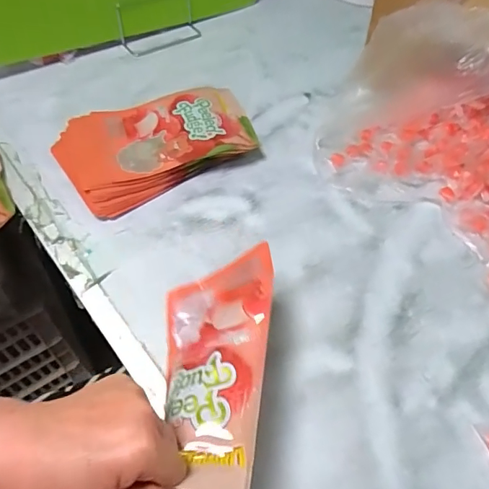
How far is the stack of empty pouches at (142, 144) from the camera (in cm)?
65.7
